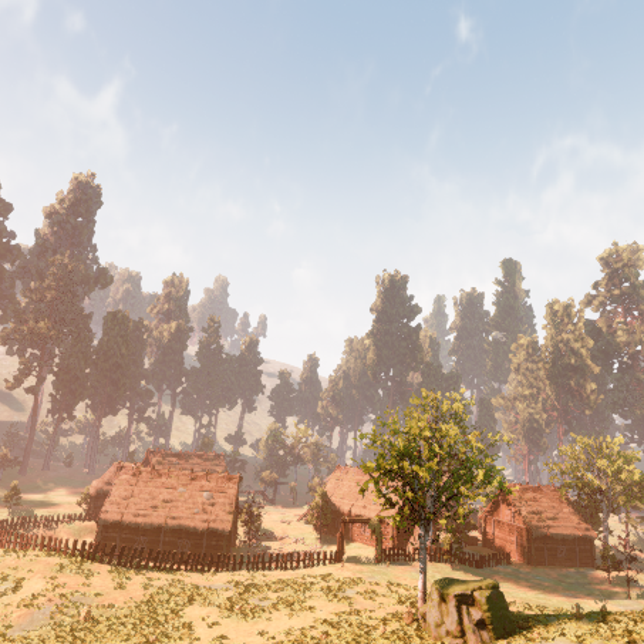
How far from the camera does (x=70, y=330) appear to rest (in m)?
74.2

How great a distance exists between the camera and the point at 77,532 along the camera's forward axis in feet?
150

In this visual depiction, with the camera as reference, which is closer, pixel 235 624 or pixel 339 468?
pixel 235 624

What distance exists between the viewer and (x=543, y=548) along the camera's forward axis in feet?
165

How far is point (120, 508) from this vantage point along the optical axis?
4206 cm

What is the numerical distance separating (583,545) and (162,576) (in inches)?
1798

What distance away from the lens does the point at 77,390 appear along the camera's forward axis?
75418 millimetres

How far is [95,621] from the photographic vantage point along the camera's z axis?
2275cm

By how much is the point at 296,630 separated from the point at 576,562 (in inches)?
1628

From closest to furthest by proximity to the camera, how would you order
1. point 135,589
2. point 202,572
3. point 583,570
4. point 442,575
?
point 135,589 < point 202,572 < point 442,575 < point 583,570

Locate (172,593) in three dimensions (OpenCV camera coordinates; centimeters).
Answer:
(-939, 1696, 2752)

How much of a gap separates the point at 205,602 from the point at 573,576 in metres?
38.5

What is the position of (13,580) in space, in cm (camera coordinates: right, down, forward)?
(-1776, 1490, 2481)

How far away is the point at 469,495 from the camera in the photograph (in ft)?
75.5

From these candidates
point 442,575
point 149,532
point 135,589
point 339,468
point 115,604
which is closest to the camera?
point 115,604

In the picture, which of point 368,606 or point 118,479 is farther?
point 118,479

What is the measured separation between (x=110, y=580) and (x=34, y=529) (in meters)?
22.2

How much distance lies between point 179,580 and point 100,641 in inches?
341

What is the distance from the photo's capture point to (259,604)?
88.2ft

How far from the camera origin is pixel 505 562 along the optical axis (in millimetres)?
49828

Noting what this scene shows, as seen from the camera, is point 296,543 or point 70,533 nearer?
point 70,533

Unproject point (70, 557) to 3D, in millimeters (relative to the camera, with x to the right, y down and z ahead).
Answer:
(-16781, 15725, 28950)

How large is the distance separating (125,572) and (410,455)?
2040 cm
